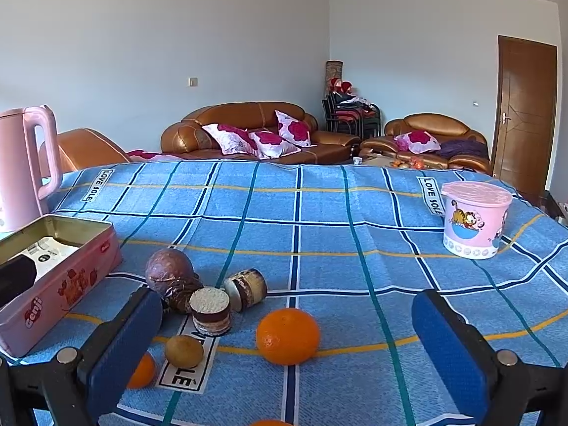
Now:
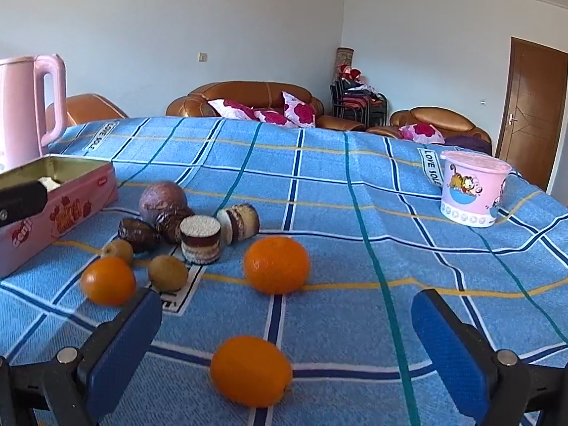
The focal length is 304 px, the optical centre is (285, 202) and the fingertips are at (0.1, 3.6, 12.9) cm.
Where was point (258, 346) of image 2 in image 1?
out of view
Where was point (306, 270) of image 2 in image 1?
[316, 339]
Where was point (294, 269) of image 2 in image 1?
[305, 343]
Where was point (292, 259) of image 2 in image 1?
[302, 333]
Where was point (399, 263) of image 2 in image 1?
[405, 319]
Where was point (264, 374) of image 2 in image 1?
out of view
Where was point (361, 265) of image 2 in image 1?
[368, 324]
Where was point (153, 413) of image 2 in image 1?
out of view
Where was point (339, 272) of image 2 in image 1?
[347, 334]
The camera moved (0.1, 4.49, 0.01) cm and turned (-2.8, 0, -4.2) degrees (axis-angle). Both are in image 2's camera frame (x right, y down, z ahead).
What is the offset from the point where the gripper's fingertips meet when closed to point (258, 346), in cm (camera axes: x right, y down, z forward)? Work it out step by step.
In image 1: out of view, so can't triangulate
Depth ~ 13.1 cm
Right of the camera ~ -1.3 cm
Down from the camera ~ 6.7 cm
Offset = (right, down, depth) - fingertips = (-1.3, 6.7, 13.1) - (0.1, 3.6, 12.9) = (-1.4, 3.1, 0.2) cm
Between the fingers? no
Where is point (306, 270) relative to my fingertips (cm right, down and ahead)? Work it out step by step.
In image 1: (316, 339)
Lens distortion: too large to triangulate
Depth ~ 20.5 cm
Right of the camera = (x - centre x) * depth / focal length = (306 - 285) * 20.5 / 304 = 1.4 cm
Down from the camera = (y - centre y) * depth / focal length = (270 - 202) * 20.5 / 304 = 4.6 cm
Offset = (right, down, depth) - fingertips = (1.4, 4.6, 20.5) - (0.1, 3.6, 12.9) = (1.3, 1.0, 7.6) cm
Between the fingers? no
